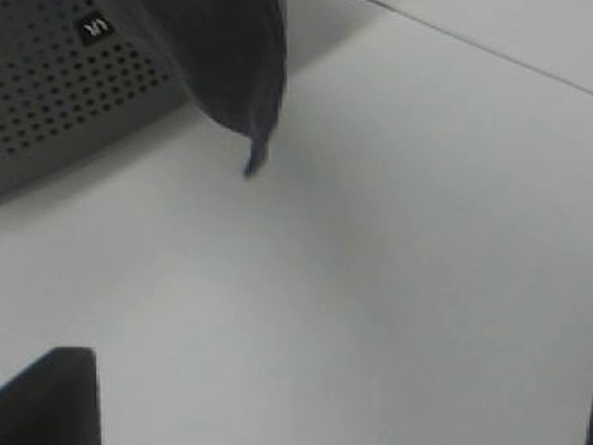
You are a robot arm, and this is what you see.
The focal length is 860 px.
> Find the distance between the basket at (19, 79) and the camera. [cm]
53.1
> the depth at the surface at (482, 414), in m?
0.457
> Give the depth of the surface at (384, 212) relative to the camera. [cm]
56.7
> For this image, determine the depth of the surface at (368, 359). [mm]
488
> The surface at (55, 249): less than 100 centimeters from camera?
yes
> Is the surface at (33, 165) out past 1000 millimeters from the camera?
no
